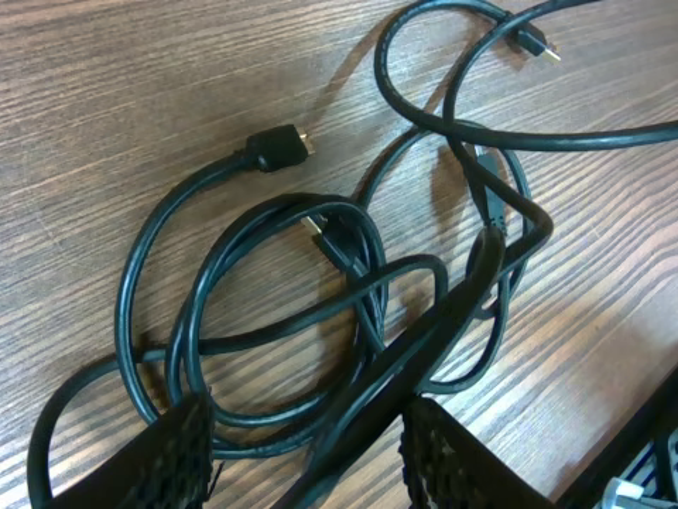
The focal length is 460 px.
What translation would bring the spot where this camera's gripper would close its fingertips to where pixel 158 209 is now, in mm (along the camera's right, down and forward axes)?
(-57, -49, 61)

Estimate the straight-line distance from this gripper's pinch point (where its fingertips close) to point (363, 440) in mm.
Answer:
13

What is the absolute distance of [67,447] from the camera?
153 mm

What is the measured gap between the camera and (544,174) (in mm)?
277

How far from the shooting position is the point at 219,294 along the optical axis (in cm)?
17.7

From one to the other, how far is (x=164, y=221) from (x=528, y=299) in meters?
0.217

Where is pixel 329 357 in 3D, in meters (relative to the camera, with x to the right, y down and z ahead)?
(-0.004, 0.046, 0.207)

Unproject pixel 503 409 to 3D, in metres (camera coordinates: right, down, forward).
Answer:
(0.098, 0.093, 0.278)

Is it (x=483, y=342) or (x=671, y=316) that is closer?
(x=483, y=342)

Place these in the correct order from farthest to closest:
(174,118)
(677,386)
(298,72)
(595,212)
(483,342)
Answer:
1. (677,386)
2. (595,212)
3. (483,342)
4. (298,72)
5. (174,118)

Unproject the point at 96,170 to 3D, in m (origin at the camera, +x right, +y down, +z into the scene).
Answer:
(-0.082, -0.028, 0.150)

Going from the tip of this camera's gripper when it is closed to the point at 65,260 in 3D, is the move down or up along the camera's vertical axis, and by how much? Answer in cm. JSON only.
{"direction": "up", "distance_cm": 3.2}

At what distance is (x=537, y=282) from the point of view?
283mm

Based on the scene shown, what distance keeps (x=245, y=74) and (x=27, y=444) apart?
15.1 cm

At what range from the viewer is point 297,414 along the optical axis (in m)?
0.194

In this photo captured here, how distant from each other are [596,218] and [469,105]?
0.137 m

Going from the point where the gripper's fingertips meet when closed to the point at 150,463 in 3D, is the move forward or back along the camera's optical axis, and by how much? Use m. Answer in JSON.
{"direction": "back", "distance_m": 0.032}

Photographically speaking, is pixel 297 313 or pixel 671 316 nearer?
pixel 297 313

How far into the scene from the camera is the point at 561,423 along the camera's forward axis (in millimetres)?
313

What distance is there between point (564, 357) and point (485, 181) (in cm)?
15.3

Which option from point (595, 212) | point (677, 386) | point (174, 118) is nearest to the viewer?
point (174, 118)

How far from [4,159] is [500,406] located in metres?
0.272

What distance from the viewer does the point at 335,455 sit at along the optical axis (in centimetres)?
9.7

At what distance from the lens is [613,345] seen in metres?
0.338

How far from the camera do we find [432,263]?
21.4 cm

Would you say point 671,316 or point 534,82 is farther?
point 671,316

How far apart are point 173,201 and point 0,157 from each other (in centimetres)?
5.3
